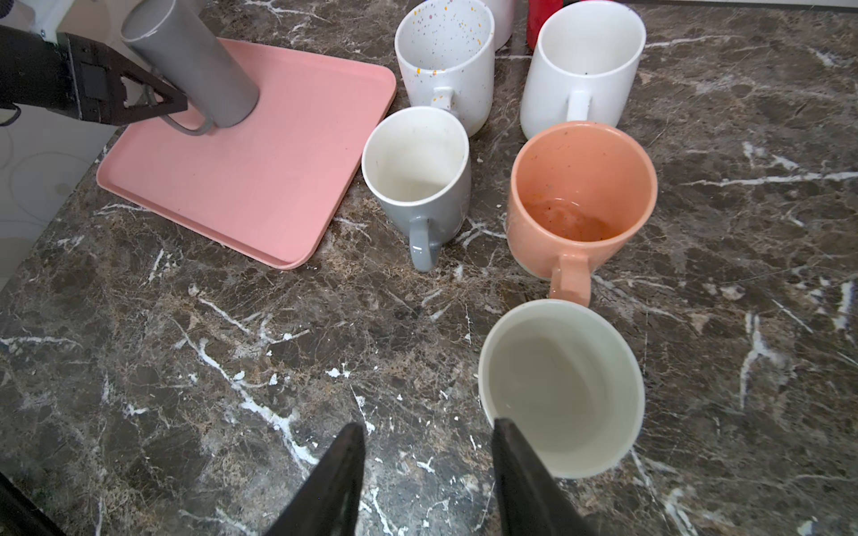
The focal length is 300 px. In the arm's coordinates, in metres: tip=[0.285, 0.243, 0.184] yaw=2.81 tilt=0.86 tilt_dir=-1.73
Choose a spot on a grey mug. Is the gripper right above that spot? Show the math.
Grey mug: pixel (415, 162)
Spot straight below the gripper: (466, 408)
Error right in the image ≈ -0.030 m
Error up in the image ≈ 0.192 m
Image right, in the arm's axes = (cos(yaw), sin(yaw)) = (cos(2.81), sin(2.81)) = (-0.946, 0.326)
Image up, in the arm's axes = (-sin(yaw), cos(yaw)) = (-0.326, -0.946)
Move = error right × image right + error up × image up = -0.030 × (-0.946, 0.326) + 0.192 × (-0.326, -0.946) = (-0.034, -0.191) m
Goal = tip + move = (0.285, 0.243) + (-0.034, -0.191) = (0.251, 0.052) m
Length of the move = √((-0.034)² + (-0.191)²) = 0.194 m
Lined up (within 0.02 m)? 0.194 ≥ 0.02, so no
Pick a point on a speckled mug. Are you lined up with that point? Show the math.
Speckled mug: pixel (445, 34)
Spot straight below the gripper: (466, 408)
Error right in the image ≈ 0.002 m
Error up in the image ≈ 0.326 m
Image right, in the arm's axes = (cos(yaw), sin(yaw)) = (cos(2.81), sin(2.81)) = (-0.946, 0.326)
Image up, in the arm's axes = (-sin(yaw), cos(yaw)) = (-0.326, -0.946)
Move = error right × image right + error up × image up = 0.002 × (-0.946, 0.326) + 0.326 × (-0.326, -0.946) = (-0.108, -0.308) m
Goal = tip + move = (0.285, 0.243) + (-0.108, -0.308) = (0.177, -0.065) m
Length of the move = √((-0.108)² + (-0.308)²) = 0.326 m
Lined up (within 0.02 m)? 0.326 ≥ 0.02, so no
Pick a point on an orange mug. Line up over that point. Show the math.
Orange mug: pixel (585, 185)
Spot straight below the gripper: (466, 408)
Error right in the image ≈ 0.108 m
Error up in the image ≈ 0.158 m
Image right, in the arm's axes = (cos(yaw), sin(yaw)) = (cos(2.81), sin(2.81)) = (-0.946, 0.326)
Image up, in the arm's axes = (-sin(yaw), cos(yaw)) = (-0.326, -0.946)
Move = error right × image right + error up × image up = 0.108 × (-0.946, 0.326) + 0.158 × (-0.326, -0.946) = (-0.154, -0.114) m
Goal = tip + move = (0.285, 0.243) + (-0.154, -0.114) = (0.131, 0.129) m
Length of the move = √((-0.154)² + (-0.114)²) = 0.192 m
Already lined up (within 0.02 m)? 0.192 ≥ 0.02, so no
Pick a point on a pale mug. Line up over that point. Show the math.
Pale mug: pixel (591, 39)
Spot straight below the gripper: (466, 408)
Error right in the image ≈ 0.129 m
Error up in the image ≈ 0.277 m
Image right, in the arm's axes = (cos(yaw), sin(yaw)) = (cos(2.81), sin(2.81)) = (-0.946, 0.326)
Image up, in the arm's axes = (-sin(yaw), cos(yaw)) = (-0.326, -0.946)
Move = error right × image right + error up × image up = 0.129 × (-0.946, 0.326) + 0.277 × (-0.326, -0.946) = (-0.212, -0.220) m
Goal = tip + move = (0.285, 0.243) + (-0.212, -0.220) = (0.073, 0.023) m
Length of the move = √((-0.212)² + (-0.220)²) = 0.306 m
Already lined up (within 0.02 m)? 0.306 ≥ 0.02, so no
